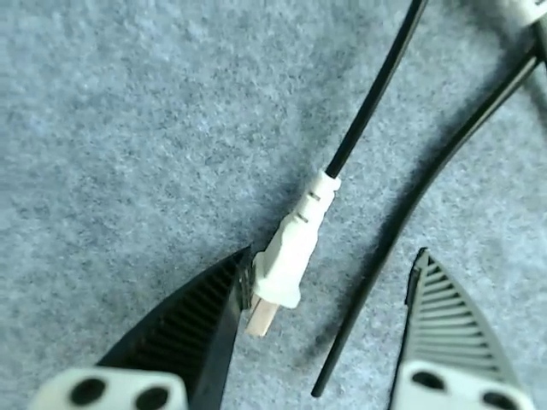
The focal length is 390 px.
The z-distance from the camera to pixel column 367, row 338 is 14.0 cm.
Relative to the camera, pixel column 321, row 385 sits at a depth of 13.9 cm.
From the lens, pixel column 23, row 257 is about 12.7 cm away.
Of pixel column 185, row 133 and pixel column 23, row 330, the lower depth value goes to pixel column 185, row 133.
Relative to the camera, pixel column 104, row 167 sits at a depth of 11.7 cm.
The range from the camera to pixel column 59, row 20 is 10.2 cm.
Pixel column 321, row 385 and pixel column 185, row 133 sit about 10.0 cm from each other.
